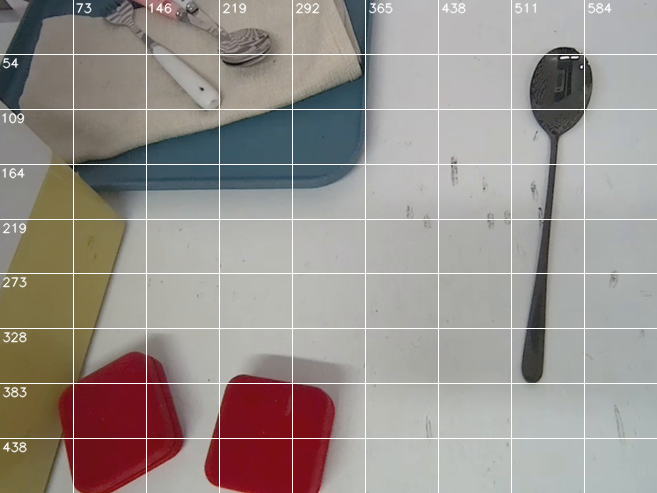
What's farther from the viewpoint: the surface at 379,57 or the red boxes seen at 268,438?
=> The surface at 379,57.
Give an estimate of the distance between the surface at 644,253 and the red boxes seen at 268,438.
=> 9.5 inches.
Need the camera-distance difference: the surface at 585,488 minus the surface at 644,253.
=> -1.8 inches.
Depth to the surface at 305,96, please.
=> 14.4 inches.
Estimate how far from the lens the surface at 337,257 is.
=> 12.5 inches.
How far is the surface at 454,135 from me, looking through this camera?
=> 13.6 inches.
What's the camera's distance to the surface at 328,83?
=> 14.4 inches.
